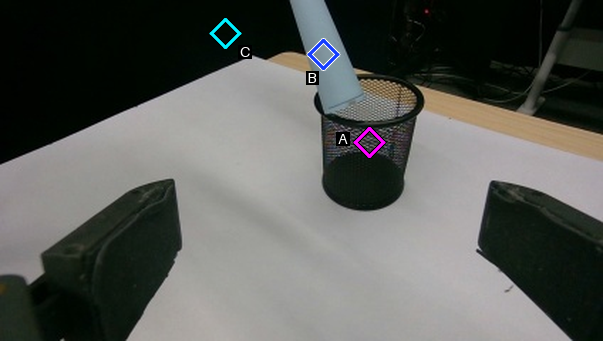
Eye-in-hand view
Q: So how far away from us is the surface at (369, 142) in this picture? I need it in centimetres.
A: Roughly 24.2 cm.
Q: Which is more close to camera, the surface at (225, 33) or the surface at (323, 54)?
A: The surface at (323, 54), it seems.
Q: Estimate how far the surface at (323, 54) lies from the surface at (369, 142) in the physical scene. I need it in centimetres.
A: That's roughly 7.5 cm.
